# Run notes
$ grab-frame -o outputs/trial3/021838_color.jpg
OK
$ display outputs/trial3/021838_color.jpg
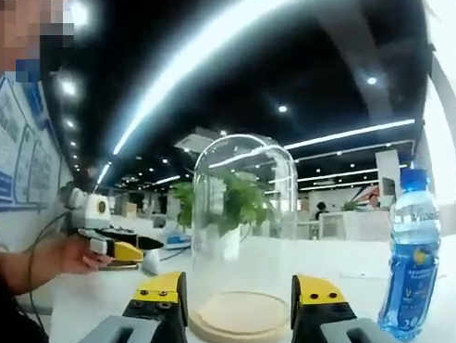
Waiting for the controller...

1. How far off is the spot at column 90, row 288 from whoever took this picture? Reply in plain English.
Approximately 0.8 ft.
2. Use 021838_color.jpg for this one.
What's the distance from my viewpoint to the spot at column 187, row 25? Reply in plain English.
Roughly 5.9 ft.
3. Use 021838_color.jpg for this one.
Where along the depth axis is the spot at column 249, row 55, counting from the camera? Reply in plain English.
7.5 ft, roughly.
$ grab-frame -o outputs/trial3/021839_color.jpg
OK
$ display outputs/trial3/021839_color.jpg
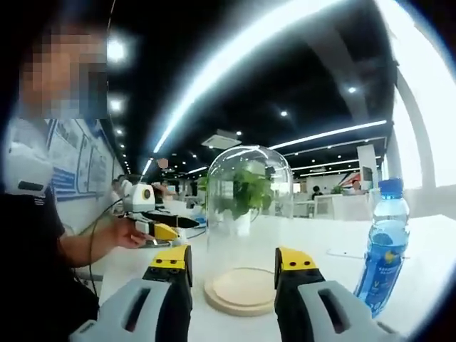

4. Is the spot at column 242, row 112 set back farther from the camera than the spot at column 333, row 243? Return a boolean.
true
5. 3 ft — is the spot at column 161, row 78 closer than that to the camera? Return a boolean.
false
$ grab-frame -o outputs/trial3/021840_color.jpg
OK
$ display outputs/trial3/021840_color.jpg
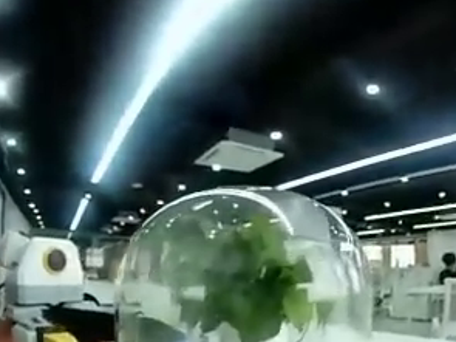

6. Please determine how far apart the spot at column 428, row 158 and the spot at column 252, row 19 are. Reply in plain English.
It's about 10.4 ft.
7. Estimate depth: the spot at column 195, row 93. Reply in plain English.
The spot at column 195, row 93 sits about 11.2 ft away.
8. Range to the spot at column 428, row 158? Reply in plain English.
Roughly 13.1 ft from the viewpoint.
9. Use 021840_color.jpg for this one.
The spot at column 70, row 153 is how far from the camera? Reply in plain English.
The spot at column 70, row 153 sits about 14.6 ft away.
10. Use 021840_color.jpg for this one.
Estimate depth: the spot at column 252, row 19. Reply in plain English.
It's 8.1 ft away.
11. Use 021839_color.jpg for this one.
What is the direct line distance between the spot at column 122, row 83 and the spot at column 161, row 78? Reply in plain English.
Roughly 2.9 ft in a straight line.
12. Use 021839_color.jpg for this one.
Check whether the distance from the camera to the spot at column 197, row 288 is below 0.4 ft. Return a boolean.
false
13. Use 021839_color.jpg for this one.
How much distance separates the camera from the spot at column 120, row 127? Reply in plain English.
10.8 ft.
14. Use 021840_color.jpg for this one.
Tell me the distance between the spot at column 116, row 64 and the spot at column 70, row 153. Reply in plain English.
It's about 7.0 ft.
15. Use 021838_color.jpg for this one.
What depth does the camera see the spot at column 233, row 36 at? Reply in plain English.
The spot at column 233, row 36 sits about 6.6 ft away.
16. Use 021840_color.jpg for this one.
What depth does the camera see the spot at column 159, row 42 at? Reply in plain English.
Approximately 8.7 ft.
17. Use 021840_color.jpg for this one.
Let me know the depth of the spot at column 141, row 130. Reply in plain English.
Roughly 13.3 ft.
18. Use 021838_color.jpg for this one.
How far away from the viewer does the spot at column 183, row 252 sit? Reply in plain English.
Close to 2.4 ft.
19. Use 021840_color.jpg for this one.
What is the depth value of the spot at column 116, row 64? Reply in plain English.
Depth: 9.5 ft.
